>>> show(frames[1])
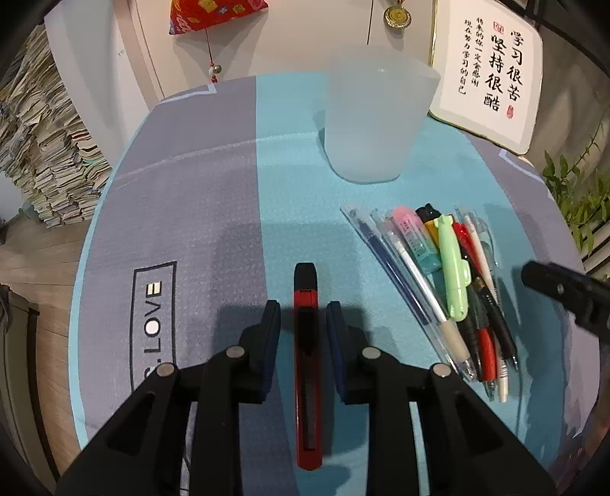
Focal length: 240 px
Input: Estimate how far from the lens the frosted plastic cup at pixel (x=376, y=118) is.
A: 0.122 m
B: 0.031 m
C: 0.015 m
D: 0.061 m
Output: A
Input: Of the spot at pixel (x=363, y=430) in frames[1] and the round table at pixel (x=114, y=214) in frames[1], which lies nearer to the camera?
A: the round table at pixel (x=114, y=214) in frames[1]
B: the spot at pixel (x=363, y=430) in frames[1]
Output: B
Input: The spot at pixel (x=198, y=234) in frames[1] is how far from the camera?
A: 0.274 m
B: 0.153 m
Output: B
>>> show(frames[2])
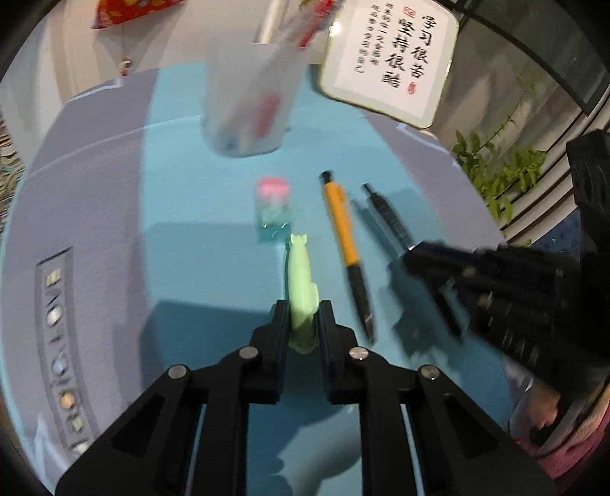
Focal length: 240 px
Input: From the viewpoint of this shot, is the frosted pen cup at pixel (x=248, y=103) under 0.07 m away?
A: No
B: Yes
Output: A
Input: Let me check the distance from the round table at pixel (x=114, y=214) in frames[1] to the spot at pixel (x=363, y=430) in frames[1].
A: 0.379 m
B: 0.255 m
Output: B
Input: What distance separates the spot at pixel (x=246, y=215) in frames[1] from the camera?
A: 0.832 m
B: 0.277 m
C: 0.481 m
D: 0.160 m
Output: D
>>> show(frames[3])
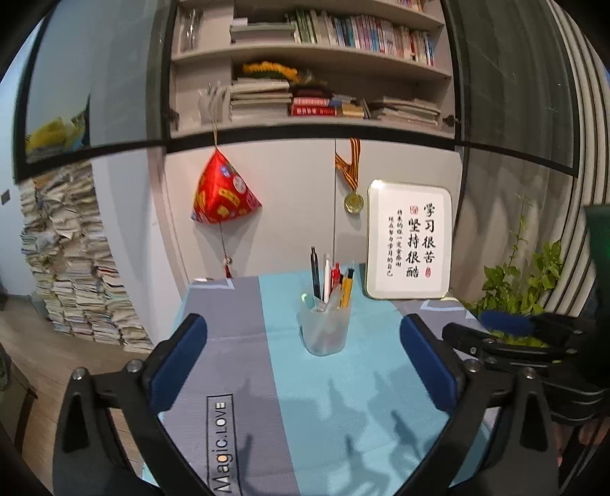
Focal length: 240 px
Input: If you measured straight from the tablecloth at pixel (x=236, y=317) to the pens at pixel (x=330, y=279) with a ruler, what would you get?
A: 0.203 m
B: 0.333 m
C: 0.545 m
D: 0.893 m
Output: A
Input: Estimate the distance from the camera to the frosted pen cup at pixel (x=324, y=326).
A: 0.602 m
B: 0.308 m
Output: B
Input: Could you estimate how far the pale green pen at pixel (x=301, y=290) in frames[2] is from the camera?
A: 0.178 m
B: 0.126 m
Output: B
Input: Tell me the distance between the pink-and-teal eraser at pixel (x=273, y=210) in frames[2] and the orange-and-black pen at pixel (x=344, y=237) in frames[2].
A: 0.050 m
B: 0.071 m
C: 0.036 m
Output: A
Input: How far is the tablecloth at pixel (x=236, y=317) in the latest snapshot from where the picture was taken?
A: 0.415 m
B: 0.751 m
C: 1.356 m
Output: A
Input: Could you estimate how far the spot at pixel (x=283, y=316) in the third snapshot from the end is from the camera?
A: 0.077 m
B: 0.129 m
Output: B
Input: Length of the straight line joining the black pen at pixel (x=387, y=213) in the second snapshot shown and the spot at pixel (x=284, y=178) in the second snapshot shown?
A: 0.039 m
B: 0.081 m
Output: B
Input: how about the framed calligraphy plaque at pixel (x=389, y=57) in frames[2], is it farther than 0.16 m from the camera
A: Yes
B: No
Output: A
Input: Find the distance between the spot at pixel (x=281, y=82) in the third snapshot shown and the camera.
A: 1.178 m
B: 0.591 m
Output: B
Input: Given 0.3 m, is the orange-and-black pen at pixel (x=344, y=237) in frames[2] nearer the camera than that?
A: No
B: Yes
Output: B
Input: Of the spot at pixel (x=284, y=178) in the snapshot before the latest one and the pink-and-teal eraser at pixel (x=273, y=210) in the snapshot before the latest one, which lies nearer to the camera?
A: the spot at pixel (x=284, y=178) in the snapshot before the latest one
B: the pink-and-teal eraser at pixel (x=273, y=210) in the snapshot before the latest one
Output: B
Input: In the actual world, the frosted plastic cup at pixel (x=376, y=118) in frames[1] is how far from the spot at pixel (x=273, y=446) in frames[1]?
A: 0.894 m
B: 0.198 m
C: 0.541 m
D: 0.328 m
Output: B
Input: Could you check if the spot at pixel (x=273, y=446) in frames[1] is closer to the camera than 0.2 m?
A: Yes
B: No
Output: A
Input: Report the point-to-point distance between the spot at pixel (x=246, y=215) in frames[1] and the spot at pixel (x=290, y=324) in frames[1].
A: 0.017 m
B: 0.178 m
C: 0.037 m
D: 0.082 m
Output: D
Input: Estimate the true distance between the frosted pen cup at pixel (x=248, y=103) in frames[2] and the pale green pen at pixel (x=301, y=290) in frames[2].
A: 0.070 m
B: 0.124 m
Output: B
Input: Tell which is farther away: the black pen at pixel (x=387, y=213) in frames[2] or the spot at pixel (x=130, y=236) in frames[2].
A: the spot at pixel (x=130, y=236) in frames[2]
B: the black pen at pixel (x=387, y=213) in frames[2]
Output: B
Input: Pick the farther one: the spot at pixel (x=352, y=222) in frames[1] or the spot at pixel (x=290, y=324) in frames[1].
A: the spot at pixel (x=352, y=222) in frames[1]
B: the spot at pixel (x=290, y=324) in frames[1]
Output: A
